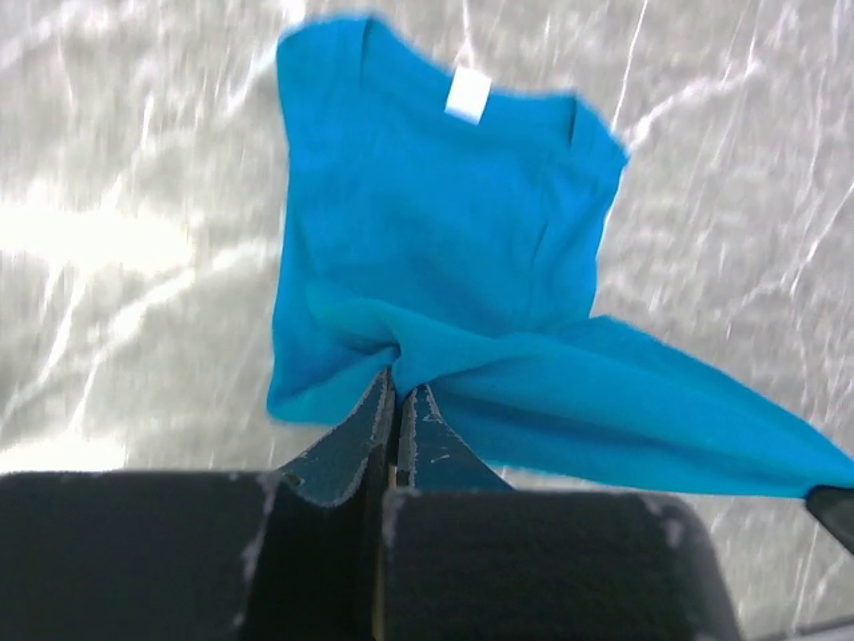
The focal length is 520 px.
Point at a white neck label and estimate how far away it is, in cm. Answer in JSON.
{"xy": [469, 94], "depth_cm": 34.5}
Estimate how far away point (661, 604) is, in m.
0.029
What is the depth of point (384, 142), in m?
0.323
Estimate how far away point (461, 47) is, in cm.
34.3
